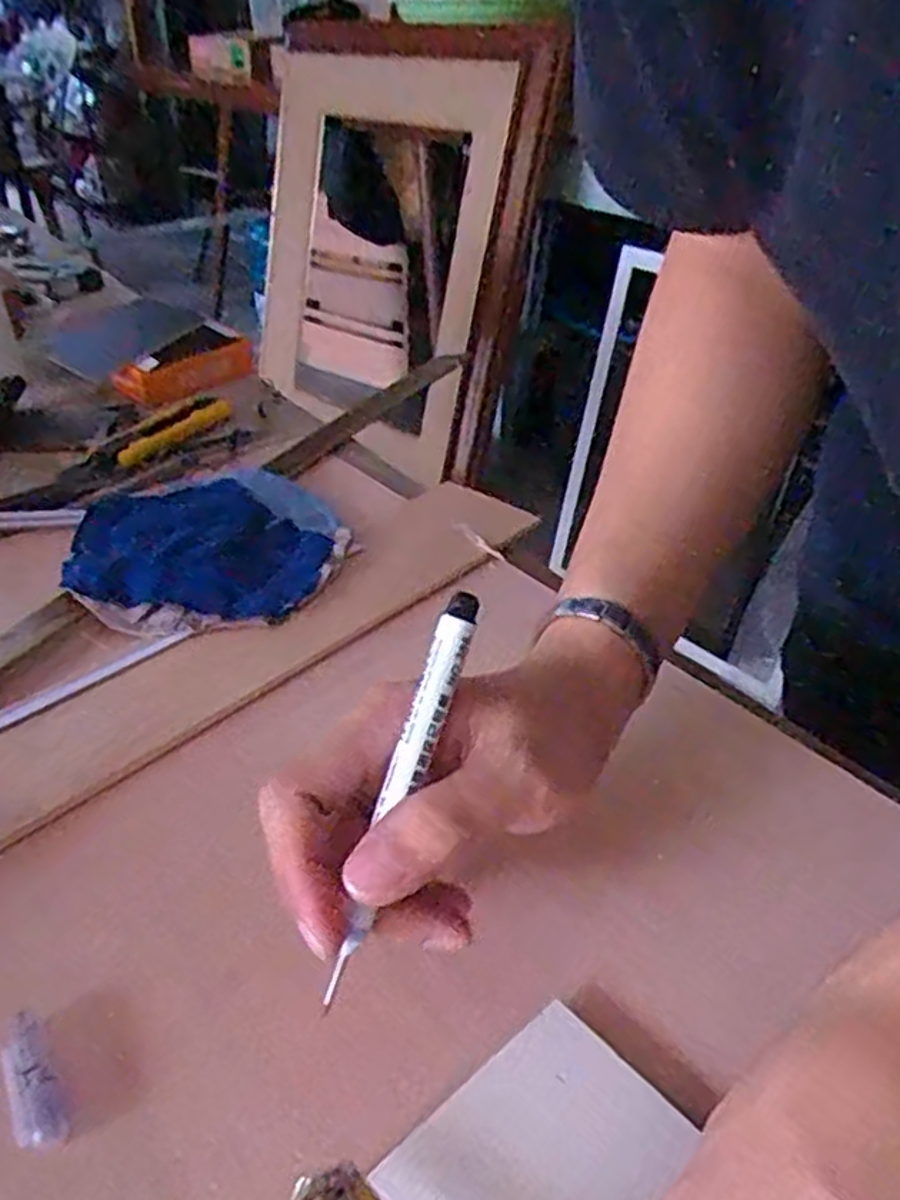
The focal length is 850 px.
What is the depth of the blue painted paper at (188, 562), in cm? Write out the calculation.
Endpoints: (61, 566), (352, 539)
Real size ≈ 16.8 cm
Size in the image = sqrt((352 - 61)^2 + (566 - 539)^2) = 292 px
Distance from the camera = focal length * real size / size in the image = 850 * 16.8 / 292 = 48.9 cm
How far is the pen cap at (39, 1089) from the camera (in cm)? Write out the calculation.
Endpoints: (20, 1014), (46, 1150)
Real size ≈ 4.3 cm
Size in the image = sqrt((46 - 20)^2 + (1150 - 1014)^2) = 138 px
Distance from the camera = focal length * real size / size in the image = 850 * 4.3 / 138 = 26.5 cm
